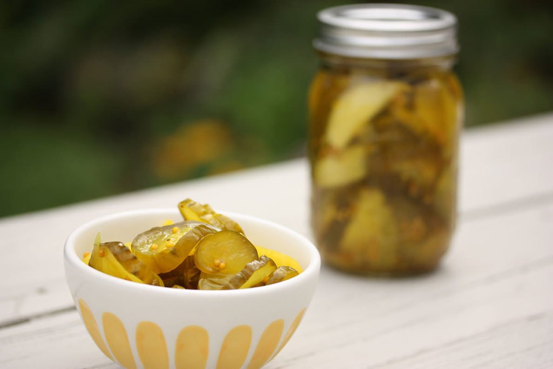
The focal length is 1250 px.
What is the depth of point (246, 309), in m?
0.509
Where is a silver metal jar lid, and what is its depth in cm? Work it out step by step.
Pixel: (387, 31)
Edge pixels: (319, 29), (454, 32)
Apparent span = √((454 − 319)² + (32 − 29)²) = 135 px
True span ≈ 7.2 cm
Depth = focal length × true span ÷ apparent span = 1250 × 7.2 ÷ 135 = 66.7 cm
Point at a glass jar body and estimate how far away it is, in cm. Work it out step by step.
Pixel: (384, 161)
Edge pixels: (381, 273), (386, 60)
Apparent span = √((386 − 381)² + (273 − 60)²) = 213 px
True span ≈ 11.3 cm
Depth = focal length × true span ÷ apparent span = 1250 × 11.3 ÷ 213 = 66.3 cm
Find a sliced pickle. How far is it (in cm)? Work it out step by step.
Pixel: (168, 245)
Edge pixels: (137, 256), (211, 227)
Apparent span = √((211 − 137)² + (256 − 227)²) = 79 px
True span ≈ 3.4 cm
Depth = focal length × true span ÷ apparent span = 1250 × 3.4 ÷ 79 = 53.8 cm
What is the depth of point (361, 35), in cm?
65.7
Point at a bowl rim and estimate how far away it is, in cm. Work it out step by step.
Pixel: (211, 294)
Edge pixels: (63, 252), (320, 265)
Apparent span = √((320 − 63)² + (265 − 252)²) = 257 px
True span ≈ 10.7 cm
Depth = focal length × true span ÷ apparent span = 1250 × 10.7 ÷ 257 = 52.0 cm
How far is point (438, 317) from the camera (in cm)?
63.3
